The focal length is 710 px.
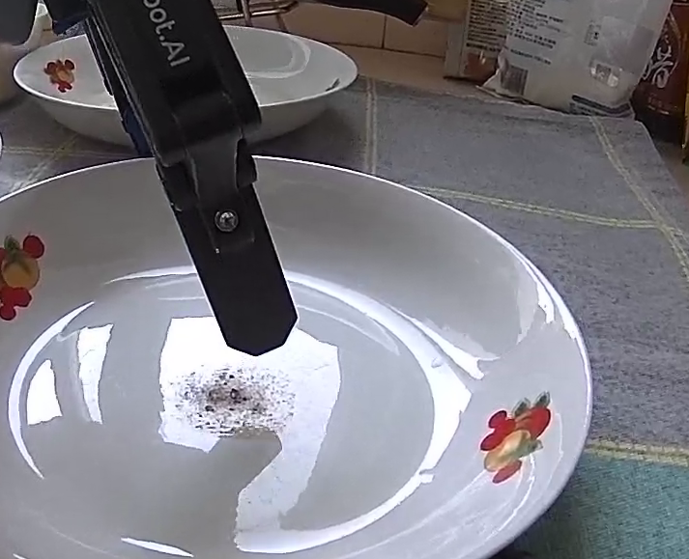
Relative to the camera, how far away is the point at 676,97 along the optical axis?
0.453 metres

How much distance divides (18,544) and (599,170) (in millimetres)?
349

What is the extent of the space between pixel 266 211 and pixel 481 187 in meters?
0.133

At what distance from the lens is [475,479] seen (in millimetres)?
156

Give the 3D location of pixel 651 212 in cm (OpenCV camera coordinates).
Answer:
(15.6, -3.6, 34.0)

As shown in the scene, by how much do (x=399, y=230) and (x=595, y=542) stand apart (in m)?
0.115

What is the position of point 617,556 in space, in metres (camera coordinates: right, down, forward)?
(0.069, 0.065, 0.158)

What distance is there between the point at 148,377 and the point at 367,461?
6.3cm

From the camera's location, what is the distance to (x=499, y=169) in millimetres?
359

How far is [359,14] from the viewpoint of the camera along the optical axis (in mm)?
530

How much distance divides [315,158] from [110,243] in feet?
0.456

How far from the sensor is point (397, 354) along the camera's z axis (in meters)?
0.203

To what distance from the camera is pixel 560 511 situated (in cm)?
16.9

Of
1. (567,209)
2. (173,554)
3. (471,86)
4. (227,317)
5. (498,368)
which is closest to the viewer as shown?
(173,554)

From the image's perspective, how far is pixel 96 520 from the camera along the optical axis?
139 mm

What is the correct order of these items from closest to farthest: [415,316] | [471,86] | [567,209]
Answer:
1. [415,316]
2. [567,209]
3. [471,86]

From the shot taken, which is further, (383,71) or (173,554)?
(383,71)

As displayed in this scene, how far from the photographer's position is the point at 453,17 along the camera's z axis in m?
0.459

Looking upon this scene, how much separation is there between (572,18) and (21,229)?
15.05 inches

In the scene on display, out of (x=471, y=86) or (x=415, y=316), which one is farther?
(x=471, y=86)

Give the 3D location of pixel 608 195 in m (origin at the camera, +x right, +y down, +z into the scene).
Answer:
(0.136, -0.045, 0.351)

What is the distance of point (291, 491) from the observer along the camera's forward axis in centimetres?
15.9

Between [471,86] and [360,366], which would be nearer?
[360,366]
